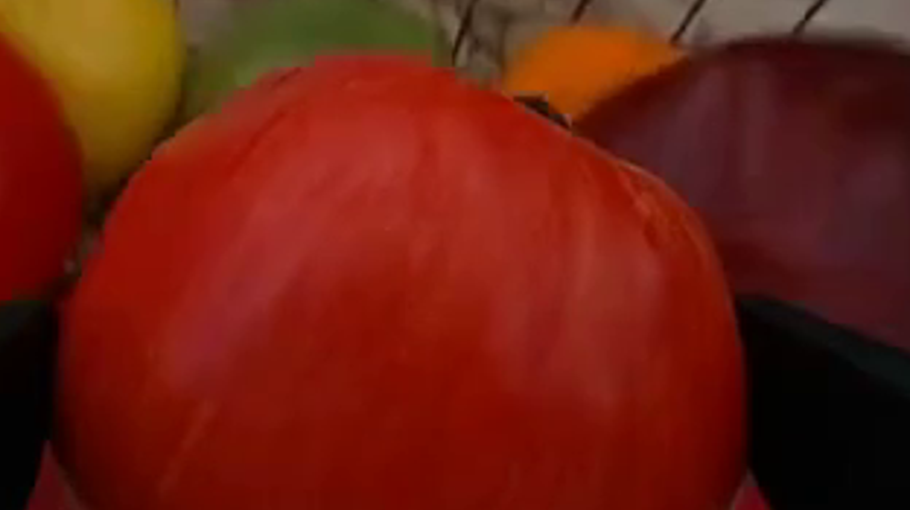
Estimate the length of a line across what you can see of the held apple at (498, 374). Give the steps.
Actual size ~ 6.7 cm
Opposite edges: (59, 374), (742, 374)
Apparent size = 742 - 59 = 683 px
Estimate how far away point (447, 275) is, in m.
0.081
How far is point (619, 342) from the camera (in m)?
0.084
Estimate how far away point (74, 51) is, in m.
0.220
